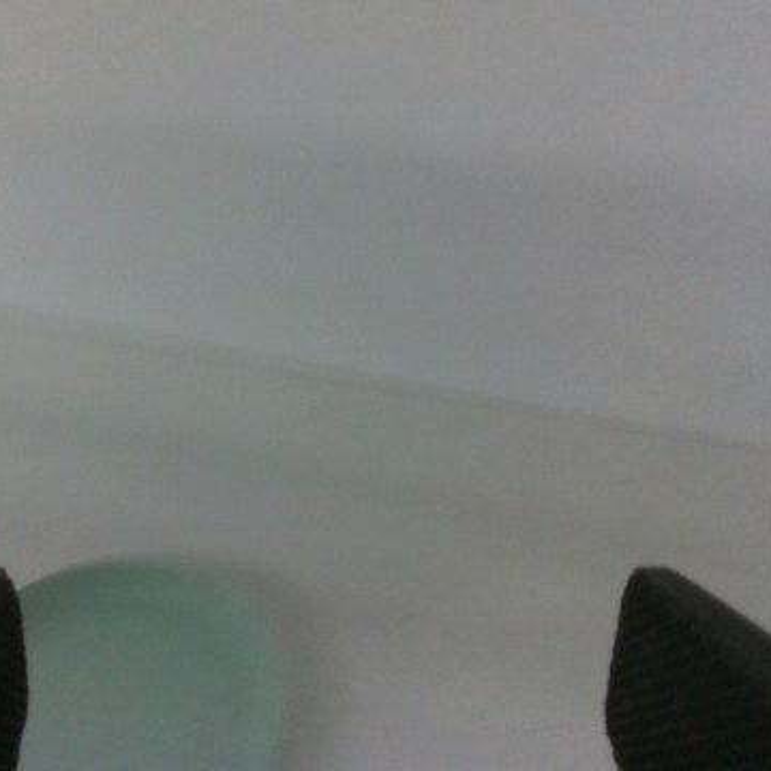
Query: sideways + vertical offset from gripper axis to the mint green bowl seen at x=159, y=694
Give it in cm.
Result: The offset is 6.0 cm to the left and 24.9 cm down.
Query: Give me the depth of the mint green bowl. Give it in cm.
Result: Approximately 50.2 cm.
